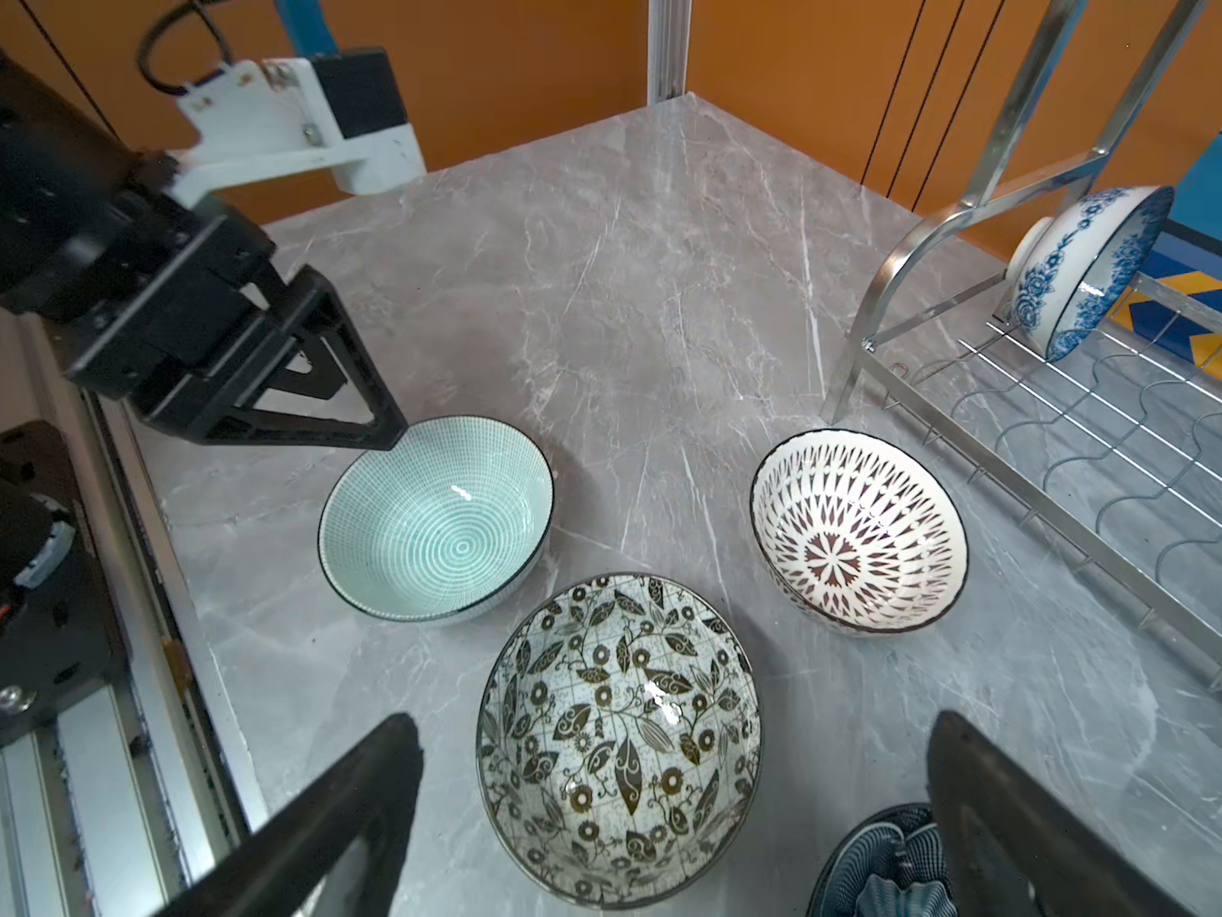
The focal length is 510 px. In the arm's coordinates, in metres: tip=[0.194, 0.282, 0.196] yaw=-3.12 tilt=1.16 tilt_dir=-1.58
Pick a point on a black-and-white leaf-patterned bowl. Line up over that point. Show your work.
Black-and-white leaf-patterned bowl: pixel (621, 708)
Going straight down, the gripper lands at: (655, 834)
Offset right in the picture ≈ -0.018 m
Offset up in the picture ≈ 0.050 m
Picture right, in the arm's axes = (cos(yaw), sin(yaw)) = (cos(-3.12), sin(-3.12)) = (-1.000, -0.022)
Picture up, in the arm's axes = (-sin(yaw), cos(yaw)) = (0.022, -1.000)
Move = offset right · picture right + offset up · picture up = -0.018 · (-1.000, -0.022) + 0.050 · (0.022, -1.000) = (0.019, -0.050) m
Goal = tip + move = (0.194, 0.282) + (0.019, -0.050) = (0.213, 0.232) m
Distance to move = √(0.019² + (-0.050)²) = 0.053 m
Lined up already (within 0.02 m)? 0.053 ≥ 0.02, so no
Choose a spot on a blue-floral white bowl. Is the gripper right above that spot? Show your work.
Blue-floral white bowl: pixel (1084, 259)
Going straight down, the gripper lands at: (655, 834)
Offset right in the picture ≈ 0.265 m
Offset up in the picture ≈ 0.276 m
Picture right, in the arm's axes = (cos(yaw), sin(yaw)) = (cos(-3.12), sin(-3.12)) = (-1.000, -0.022)
Picture up, in the arm's axes = (-sin(yaw), cos(yaw)) = (0.022, -1.000)
Move = offset right · picture right + offset up · picture up = 0.265 · (-1.000, -0.022) + 0.276 · (0.022, -1.000) = (-0.259, -0.282) m
Goal = tip + move = (0.194, 0.282) + (-0.259, -0.282) = (-0.065, 0.000) m
Distance to move = √((-0.259)² + (-0.282)²) = 0.383 m
Lined up (within 0.02 m)? 0.383 ≥ 0.02, so no
